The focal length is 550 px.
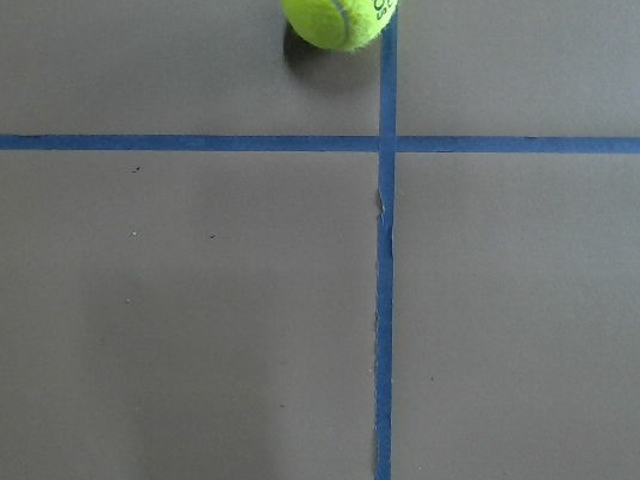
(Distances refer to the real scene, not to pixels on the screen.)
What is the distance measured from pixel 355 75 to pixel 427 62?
0.046m

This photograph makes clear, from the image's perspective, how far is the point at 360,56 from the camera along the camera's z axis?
1.158ft

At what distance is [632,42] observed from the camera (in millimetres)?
353

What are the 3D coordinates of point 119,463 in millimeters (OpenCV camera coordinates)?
(-128, 143, 345)

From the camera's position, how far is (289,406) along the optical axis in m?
0.346

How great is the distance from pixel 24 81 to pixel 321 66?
0.193 meters

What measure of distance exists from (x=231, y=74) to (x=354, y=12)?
94 mm

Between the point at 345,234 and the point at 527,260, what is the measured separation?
0.114 metres

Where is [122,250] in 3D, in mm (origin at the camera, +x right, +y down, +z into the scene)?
(-127, 7, 349)

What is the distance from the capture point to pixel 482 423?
0.345 meters

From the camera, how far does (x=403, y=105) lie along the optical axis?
0.352m

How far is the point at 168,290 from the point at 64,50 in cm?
17.0

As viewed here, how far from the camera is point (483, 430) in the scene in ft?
1.132

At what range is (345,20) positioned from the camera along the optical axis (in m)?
0.302

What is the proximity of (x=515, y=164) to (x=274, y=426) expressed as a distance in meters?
0.224

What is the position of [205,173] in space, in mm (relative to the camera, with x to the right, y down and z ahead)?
(-73, -43, 351)

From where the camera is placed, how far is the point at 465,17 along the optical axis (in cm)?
35.3

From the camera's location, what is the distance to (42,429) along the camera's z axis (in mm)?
345
